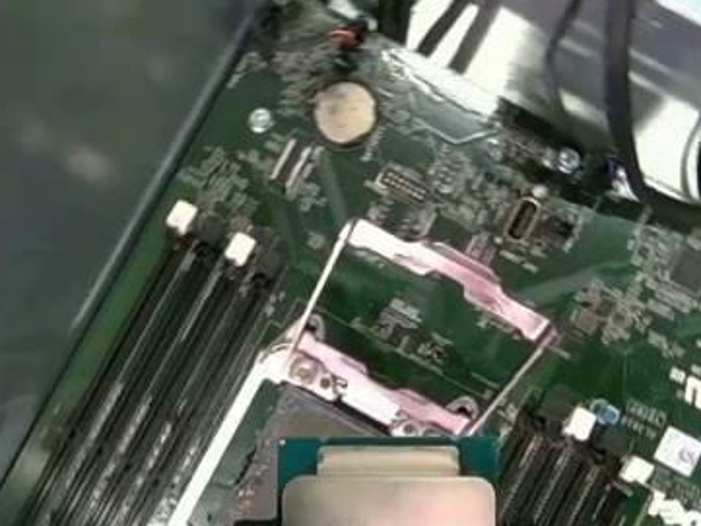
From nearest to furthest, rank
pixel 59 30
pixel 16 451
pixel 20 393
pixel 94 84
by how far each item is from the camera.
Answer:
pixel 59 30, pixel 94 84, pixel 20 393, pixel 16 451

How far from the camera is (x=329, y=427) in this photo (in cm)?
24.2

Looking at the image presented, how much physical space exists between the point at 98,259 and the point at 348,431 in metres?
0.094

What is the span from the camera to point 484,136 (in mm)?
252

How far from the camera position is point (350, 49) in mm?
243

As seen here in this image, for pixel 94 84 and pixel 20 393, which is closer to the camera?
pixel 94 84

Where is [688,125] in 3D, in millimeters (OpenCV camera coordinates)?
(117, -48, 265)

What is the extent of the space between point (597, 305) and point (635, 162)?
2.01 inches

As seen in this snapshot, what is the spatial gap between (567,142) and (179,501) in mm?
169

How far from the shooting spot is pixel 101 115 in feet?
0.597

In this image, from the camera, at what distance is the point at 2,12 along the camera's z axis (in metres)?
0.111

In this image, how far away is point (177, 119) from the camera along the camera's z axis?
23.6 cm

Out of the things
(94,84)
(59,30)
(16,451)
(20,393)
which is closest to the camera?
(59,30)

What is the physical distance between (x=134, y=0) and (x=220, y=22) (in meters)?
0.062

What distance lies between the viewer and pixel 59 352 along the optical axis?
0.780ft

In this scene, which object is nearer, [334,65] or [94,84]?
[94,84]

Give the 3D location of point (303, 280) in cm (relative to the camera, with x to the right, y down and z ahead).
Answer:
(-1.5, 0.5, 24.9)

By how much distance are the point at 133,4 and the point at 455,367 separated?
146mm

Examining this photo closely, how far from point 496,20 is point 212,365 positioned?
0.502ft

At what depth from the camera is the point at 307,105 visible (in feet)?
0.827

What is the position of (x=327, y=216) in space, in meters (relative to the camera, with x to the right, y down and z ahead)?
(-0.008, -0.015, 0.250)

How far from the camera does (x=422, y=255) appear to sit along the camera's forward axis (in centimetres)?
24.9

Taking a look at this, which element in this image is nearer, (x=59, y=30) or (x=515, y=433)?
(x=59, y=30)
